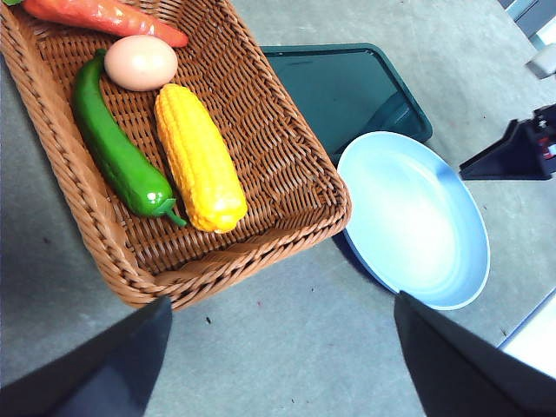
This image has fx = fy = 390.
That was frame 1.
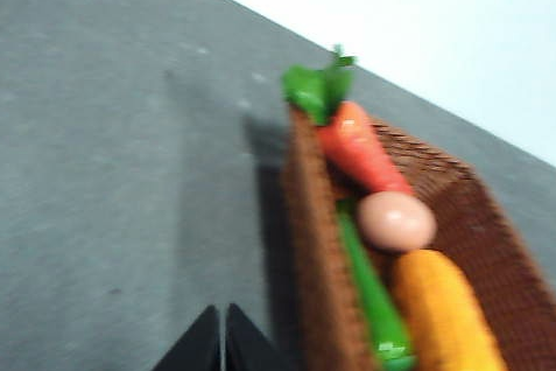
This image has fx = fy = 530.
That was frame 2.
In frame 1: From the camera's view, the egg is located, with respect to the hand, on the left.
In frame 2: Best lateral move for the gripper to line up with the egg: right.
